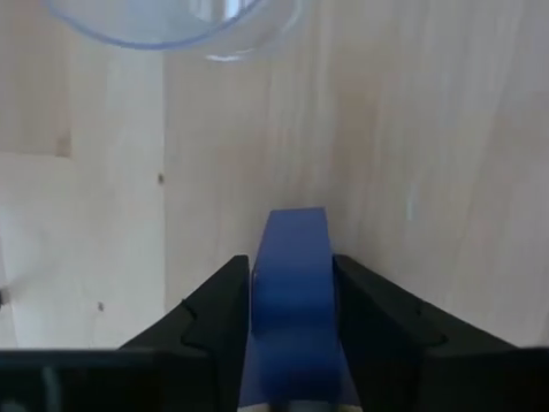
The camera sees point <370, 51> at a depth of 0.153 metres.
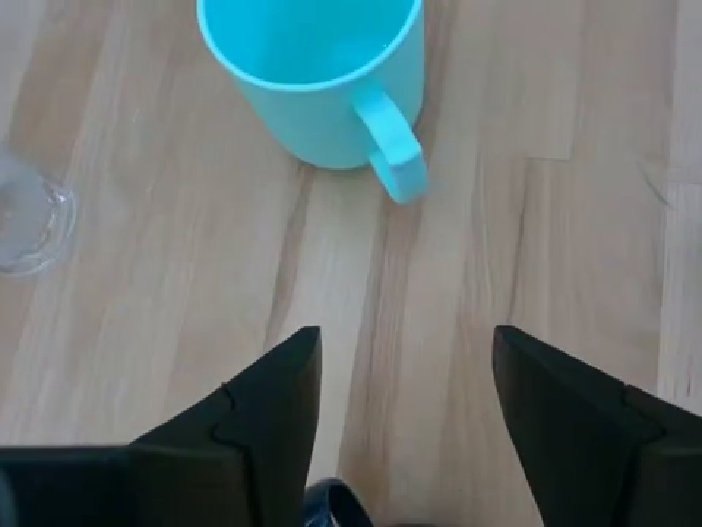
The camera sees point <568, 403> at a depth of 0.072 metres.
